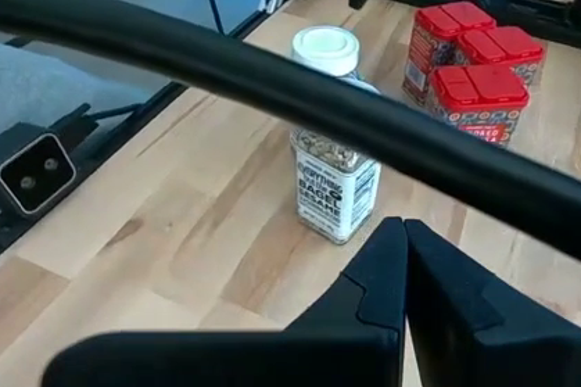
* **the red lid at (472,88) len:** 6.6 cm
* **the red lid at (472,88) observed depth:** 32.1 cm
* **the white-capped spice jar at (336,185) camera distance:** 27.2 cm
